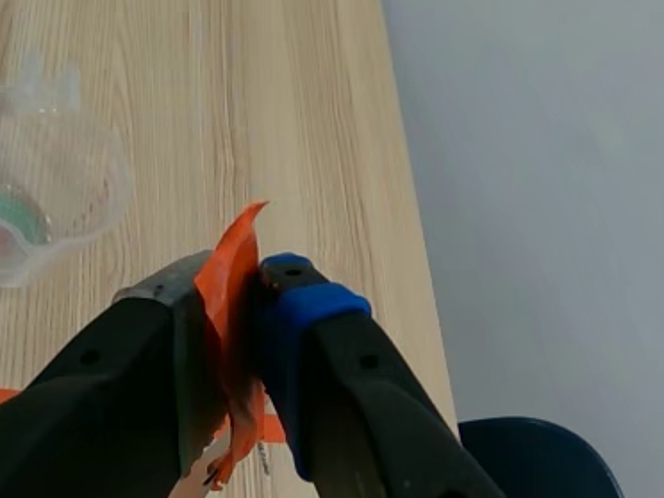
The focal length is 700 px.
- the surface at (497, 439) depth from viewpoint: 62.2 centimetres
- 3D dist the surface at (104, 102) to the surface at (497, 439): 43.4 centimetres
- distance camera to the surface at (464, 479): 6.8 centimetres
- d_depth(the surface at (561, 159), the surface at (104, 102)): 46.9 centimetres
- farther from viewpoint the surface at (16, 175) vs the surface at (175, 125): the surface at (175, 125)
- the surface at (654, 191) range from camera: 95.2 centimetres
